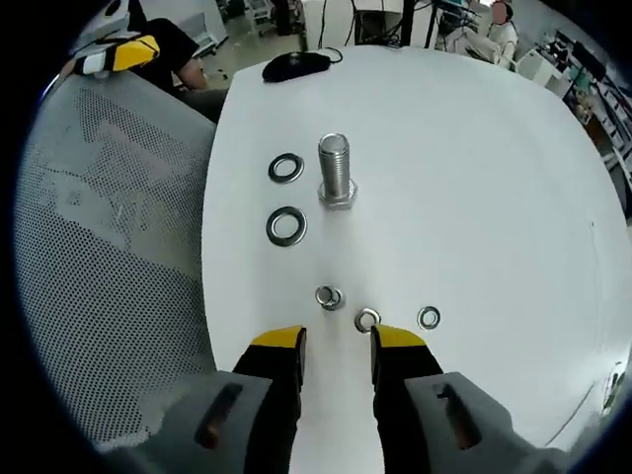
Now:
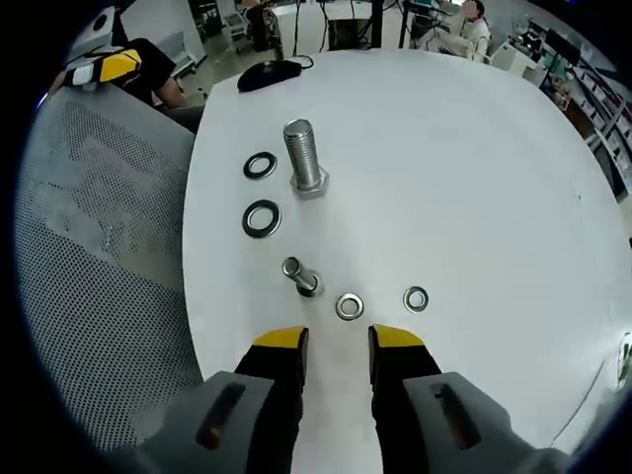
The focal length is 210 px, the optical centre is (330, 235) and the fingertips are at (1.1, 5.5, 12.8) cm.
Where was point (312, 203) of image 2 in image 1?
[338, 215]
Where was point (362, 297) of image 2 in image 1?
[379, 312]
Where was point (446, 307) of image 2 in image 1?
[455, 326]
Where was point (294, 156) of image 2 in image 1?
[327, 171]
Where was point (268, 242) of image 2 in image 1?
[292, 252]
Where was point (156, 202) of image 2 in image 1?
[173, 189]
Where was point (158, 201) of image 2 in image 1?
[175, 188]
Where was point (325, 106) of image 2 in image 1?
[353, 107]
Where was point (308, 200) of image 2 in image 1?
[334, 212]
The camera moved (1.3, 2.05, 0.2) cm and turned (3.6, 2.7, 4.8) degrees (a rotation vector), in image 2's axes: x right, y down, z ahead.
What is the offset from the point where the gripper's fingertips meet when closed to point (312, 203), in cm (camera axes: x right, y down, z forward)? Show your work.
Match in image 1: (338, 215)
Lens distortion: small
Without the rotation = (338, 215) rotated by (-3.6, -2.7, -4.8) degrees = (327, 228)
Disparity in y = 228 − 203 = 25 px
Pixels from centre = 228 − 235 = -7 px
Depth = (focal length × move down − pixels from centre × move ahead) / disparity = (210 × 2.05 − (-7) × 0.2) / 25 = (430.5 − (-1.4)) / 25 = 431.9 / 25 = 17.3 cm
Right of the camera = (x − centre x) × depth / focal length = (312 − 330) × 17.3 / 210 = -1.5 cm
Down from the camera = (y − centre y) × depth / focal length = (203 − 235) × 17.3 / 210 = -2.6 cm
From the fingertips = (right, down, depth) − fingertips = (-1.5, -2.6, 17.3) − (1.1, 5.5, 12.8) = (-2.6, -8.1, 4.5) cm
Would the fingertips close on that exact spot? no
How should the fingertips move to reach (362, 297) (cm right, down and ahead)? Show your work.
Match in image 1: (379, 312)
Lens distortion: too large to triangulate
Depth by eye ≈ 14.2 cm
Right of the camera ≈ 2.2 cm
Down from the camera ≈ 4.4 cm
From the fingertips = (right, down, depth) − fingertips = (2.2, 4.4, 14.2) − (1.1, 5.5, 12.8) = (1.1, -1.1, 1.4) cm
Would the fingertips close on that exact spot? maybe
